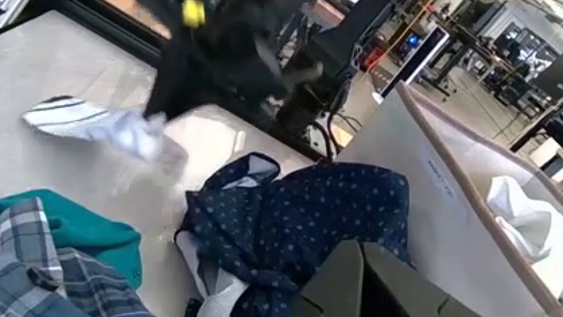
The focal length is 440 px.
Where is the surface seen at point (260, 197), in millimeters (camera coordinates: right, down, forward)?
(-19, 37, 411)

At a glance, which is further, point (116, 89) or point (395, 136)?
point (116, 89)

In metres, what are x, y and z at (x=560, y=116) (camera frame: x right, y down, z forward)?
(2.615, -0.395, 3.912)

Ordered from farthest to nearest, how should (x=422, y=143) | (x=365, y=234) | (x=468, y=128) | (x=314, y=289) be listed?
(x=468, y=128) → (x=422, y=143) → (x=365, y=234) → (x=314, y=289)

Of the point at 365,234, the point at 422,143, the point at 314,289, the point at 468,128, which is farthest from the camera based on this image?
the point at 468,128

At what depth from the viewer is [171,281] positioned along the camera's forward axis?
14.98 inches

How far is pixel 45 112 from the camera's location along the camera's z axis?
0.461 m

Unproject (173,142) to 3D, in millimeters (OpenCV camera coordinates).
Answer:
(-130, -19, 542)

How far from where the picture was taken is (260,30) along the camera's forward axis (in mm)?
394

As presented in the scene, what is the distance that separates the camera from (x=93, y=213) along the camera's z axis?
0.366 m

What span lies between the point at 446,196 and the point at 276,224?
0.472ft

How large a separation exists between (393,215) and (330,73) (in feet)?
1.123

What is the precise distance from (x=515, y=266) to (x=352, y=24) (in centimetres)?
42.9

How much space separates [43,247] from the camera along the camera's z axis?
0.203 m

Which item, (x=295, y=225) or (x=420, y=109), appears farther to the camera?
(x=420, y=109)

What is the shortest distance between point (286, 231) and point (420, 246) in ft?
0.375

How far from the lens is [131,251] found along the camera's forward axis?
1.173 ft

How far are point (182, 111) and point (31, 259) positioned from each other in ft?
0.832

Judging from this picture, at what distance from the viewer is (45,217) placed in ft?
0.705

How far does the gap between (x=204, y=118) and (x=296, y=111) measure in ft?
0.481

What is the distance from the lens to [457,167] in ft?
1.152

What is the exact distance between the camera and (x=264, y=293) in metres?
0.324
